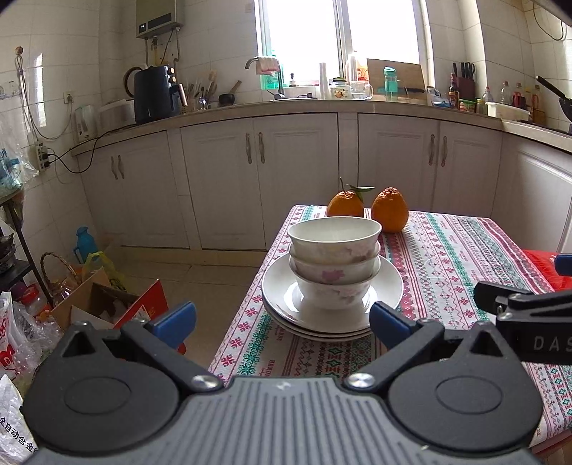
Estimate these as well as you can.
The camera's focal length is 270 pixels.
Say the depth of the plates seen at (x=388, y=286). It's 13.2 in away.
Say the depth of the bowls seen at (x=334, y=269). It's 10.5 in away.
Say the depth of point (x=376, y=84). It's 49.1 in away.
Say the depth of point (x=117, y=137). It's 46.7 in away.
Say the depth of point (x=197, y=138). It's 45.6 in away.
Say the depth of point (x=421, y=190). It's 43.8 in away.
